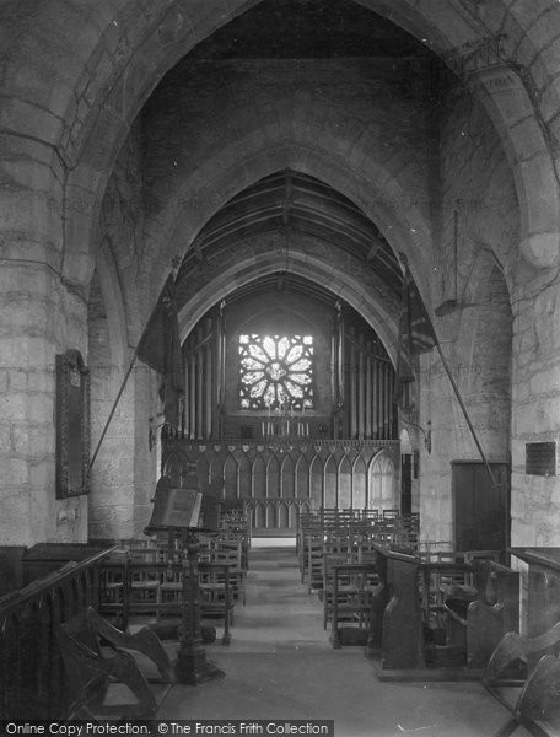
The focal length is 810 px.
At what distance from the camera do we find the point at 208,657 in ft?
17.7

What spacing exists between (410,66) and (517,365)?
525 centimetres

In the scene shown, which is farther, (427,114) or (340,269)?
(340,269)

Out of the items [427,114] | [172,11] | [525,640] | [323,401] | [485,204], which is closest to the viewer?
[525,640]

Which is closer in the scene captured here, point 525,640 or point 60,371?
point 525,640

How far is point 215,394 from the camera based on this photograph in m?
18.2

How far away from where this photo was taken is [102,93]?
19.8ft

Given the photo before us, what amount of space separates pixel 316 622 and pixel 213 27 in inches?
203

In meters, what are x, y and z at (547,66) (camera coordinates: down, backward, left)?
(-1.93, -5.20, -1.71)

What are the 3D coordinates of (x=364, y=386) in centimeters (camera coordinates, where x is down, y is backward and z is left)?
(40, -1833, -190)

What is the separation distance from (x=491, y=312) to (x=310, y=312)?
10377 millimetres

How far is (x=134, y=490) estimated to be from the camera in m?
10.2

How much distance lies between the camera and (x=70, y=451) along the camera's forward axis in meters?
5.85

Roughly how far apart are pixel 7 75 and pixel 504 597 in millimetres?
4622

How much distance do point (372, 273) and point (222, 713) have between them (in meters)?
11.8

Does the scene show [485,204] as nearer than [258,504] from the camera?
Yes

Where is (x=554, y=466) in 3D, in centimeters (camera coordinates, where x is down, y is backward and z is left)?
(65, -543, -184)

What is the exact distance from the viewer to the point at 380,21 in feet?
30.1

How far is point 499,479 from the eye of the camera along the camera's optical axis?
8352mm

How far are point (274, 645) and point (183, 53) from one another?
16.0 ft

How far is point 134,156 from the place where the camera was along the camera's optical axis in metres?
9.80

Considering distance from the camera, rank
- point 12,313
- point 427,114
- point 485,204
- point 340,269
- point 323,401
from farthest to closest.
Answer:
1. point 323,401
2. point 340,269
3. point 427,114
4. point 485,204
5. point 12,313

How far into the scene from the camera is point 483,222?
8055mm
